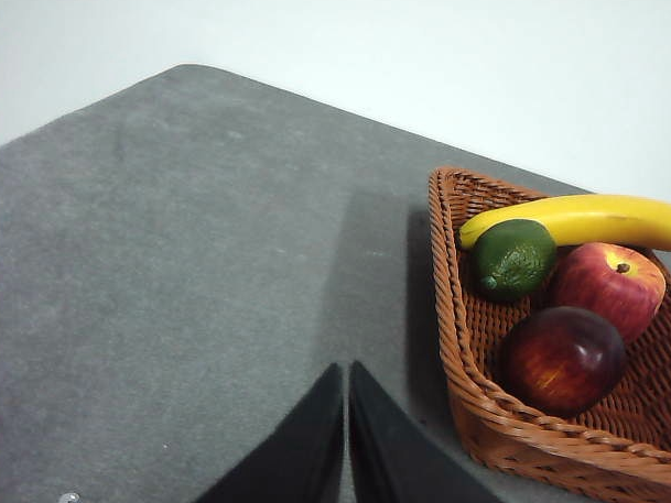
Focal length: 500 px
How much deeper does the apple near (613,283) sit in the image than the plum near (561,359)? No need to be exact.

6 centimeters.

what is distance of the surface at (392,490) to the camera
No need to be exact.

7 centimeters.

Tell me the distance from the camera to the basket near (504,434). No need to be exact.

21 centimeters.

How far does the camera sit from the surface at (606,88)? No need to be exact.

63 centimeters.

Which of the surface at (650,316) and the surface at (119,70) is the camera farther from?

The surface at (119,70).

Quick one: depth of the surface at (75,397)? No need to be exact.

23 centimeters.

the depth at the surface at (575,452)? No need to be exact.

21 centimeters.

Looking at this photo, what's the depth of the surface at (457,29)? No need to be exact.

62 centimeters.

